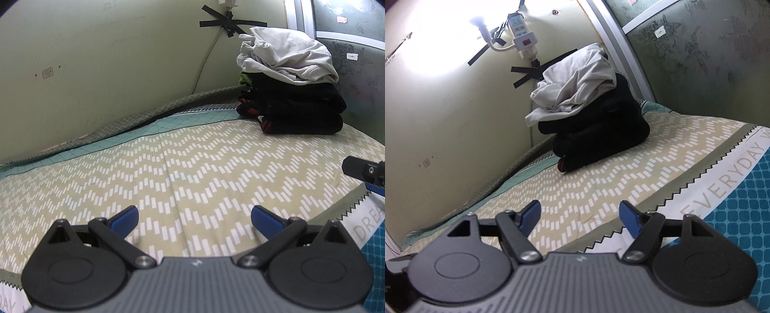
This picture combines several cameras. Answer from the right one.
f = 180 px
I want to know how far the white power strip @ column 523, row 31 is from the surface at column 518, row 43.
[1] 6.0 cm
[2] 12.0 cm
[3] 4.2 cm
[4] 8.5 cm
1
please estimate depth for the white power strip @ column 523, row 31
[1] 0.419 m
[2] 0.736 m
1
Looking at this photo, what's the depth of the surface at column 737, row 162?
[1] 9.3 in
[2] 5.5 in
2
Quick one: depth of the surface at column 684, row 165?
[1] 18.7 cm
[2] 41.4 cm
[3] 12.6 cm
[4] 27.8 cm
1
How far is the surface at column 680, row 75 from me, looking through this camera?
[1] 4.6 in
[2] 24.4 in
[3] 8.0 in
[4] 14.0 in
4
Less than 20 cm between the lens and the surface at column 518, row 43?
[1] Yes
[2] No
2
